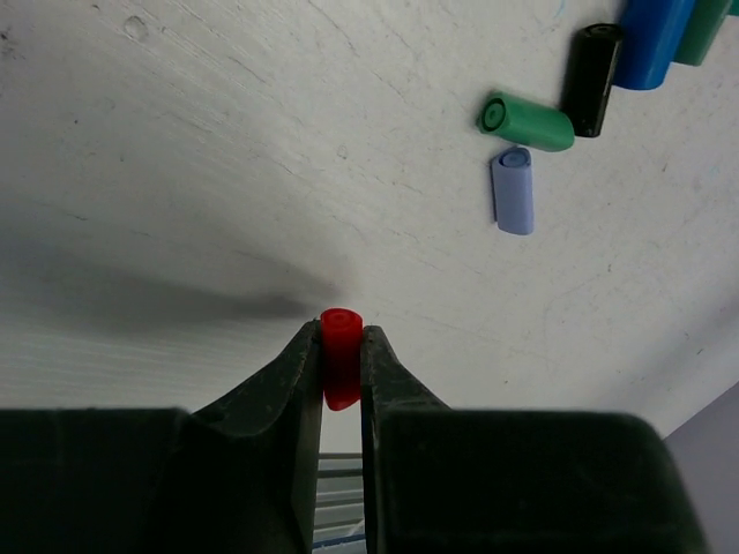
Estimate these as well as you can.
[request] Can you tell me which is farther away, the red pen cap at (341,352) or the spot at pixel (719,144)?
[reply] The spot at pixel (719,144)
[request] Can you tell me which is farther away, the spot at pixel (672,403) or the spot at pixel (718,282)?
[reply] The spot at pixel (672,403)
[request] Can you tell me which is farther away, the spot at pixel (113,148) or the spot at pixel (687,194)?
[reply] The spot at pixel (687,194)
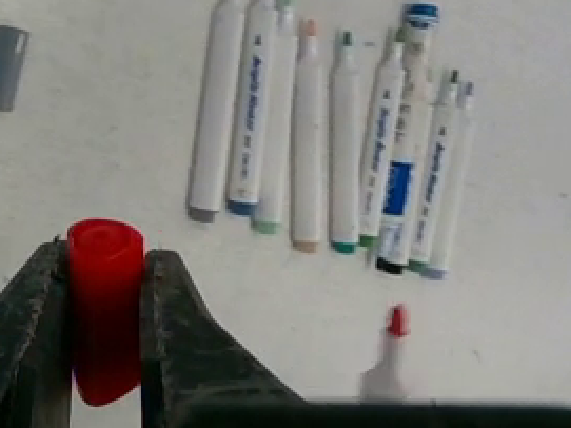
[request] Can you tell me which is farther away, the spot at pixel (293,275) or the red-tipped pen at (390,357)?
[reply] The red-tipped pen at (390,357)
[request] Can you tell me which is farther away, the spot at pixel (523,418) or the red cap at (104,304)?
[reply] The red cap at (104,304)
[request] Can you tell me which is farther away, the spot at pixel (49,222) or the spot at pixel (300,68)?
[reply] The spot at pixel (300,68)
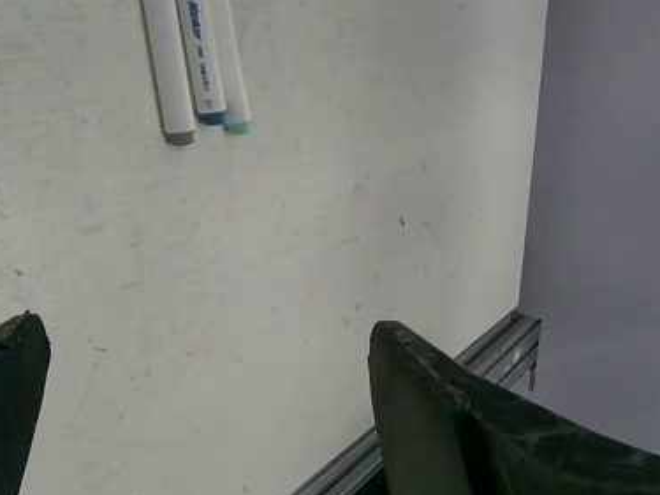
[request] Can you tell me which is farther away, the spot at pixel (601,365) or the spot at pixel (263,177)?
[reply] The spot at pixel (601,365)
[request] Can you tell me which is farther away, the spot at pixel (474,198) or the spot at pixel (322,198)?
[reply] The spot at pixel (474,198)
